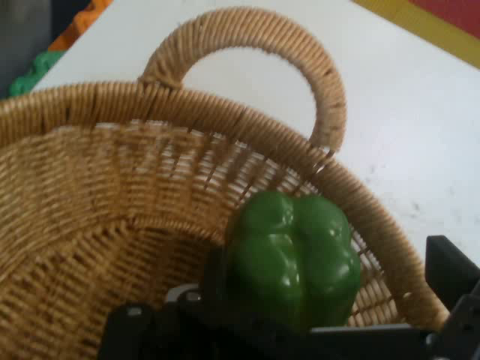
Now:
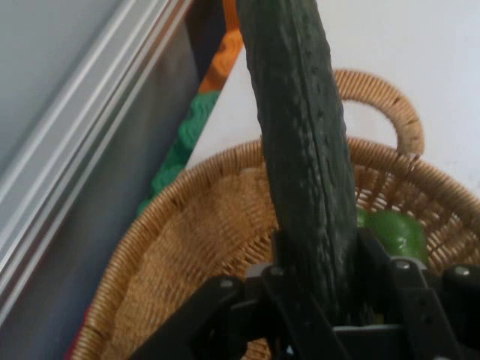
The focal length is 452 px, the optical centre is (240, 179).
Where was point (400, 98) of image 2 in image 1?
[332, 70]
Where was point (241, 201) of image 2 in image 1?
[88, 169]
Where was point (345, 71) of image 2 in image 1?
[274, 16]
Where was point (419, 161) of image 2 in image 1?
[332, 160]
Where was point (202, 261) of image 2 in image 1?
[3, 248]
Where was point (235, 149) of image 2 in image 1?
[96, 86]
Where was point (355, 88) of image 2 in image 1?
[283, 41]
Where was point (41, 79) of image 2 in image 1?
out of view
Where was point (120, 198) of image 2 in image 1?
out of view
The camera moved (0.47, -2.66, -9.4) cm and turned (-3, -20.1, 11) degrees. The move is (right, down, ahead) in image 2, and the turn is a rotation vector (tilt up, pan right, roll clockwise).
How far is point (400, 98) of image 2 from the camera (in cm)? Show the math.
In image 1: (332, 70)
Lens distortion: small
Corrected for the turn = (332, 70) rotated by (3, 20.1, -11) degrees = (490, -8)
Shift in y = -8 − 98 = -106 px
Pixels from centre = -8 − 179 = -187 px
Depth = (focal length × move down − pixels from centre × move ahead) ÷ shift = (452 × (-2.66) − (-187) × (-9.4)) ÷ (-106) = (-1202.32 − 1757.8) ÷ (-106) = -2960.12 ÷ (-106) = 27.9 cm
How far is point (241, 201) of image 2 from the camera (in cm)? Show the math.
In image 1: (88, 169)
Lens distortion: small
Corrected for the turn = (88, 169) rotated by (3, 20.1, -11) degrees = (250, 159)
Shift in y = 159 − 201 = -42 px
Pixels from centre = 159 − 179 = -20 px
Depth = (focal length × move down − pixels from centre × move ahead) ÷ shift = (452 × (-2.66) − (-20) × (-9.4)) ÷ (-42) = (-1202.32 − 188) ÷ (-42) = -1390.32 ÷ (-42) = 33.1 cm
